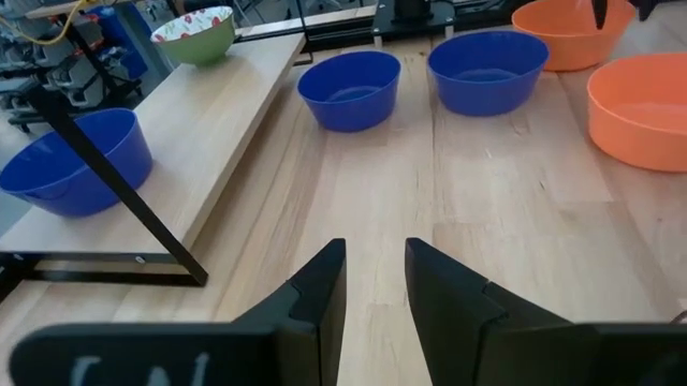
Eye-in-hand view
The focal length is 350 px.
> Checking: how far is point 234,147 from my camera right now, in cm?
34.0 centimeters.
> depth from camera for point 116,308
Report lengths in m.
0.287 meters.
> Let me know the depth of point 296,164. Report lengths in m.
0.375 meters.
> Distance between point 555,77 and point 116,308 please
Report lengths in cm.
49.8 centimeters.
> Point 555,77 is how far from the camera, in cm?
39.2 centimeters.
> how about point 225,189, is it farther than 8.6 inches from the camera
Yes.
